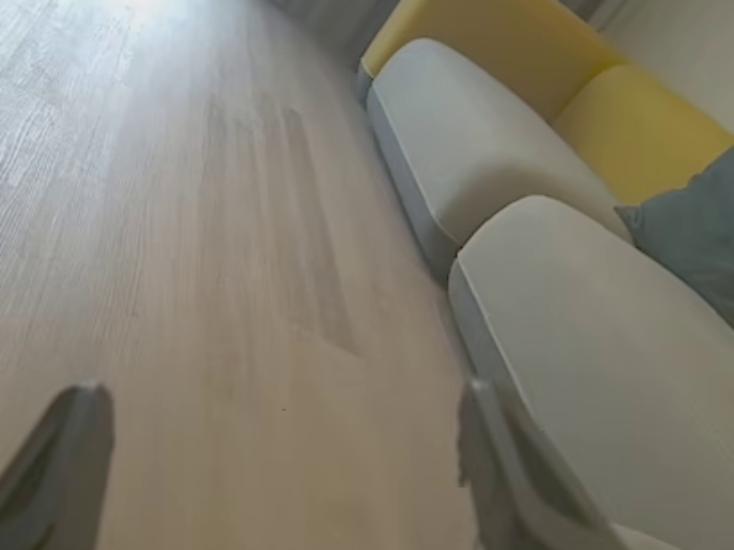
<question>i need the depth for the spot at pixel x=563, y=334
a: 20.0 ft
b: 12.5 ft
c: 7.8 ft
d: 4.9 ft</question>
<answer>d</answer>
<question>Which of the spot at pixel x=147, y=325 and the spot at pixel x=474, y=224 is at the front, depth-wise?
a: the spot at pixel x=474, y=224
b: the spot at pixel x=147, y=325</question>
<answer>b</answer>
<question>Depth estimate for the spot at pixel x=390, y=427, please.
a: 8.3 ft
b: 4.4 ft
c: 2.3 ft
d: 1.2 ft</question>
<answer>b</answer>
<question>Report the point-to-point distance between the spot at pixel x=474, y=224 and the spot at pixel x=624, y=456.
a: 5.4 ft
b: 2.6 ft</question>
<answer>b</answer>
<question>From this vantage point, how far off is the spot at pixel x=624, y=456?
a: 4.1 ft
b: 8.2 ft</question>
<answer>a</answer>
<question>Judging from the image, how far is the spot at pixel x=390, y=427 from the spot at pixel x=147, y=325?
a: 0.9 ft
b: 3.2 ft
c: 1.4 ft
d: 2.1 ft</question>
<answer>c</answer>
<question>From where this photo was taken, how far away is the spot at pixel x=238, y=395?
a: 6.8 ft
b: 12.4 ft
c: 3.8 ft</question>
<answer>c</answer>
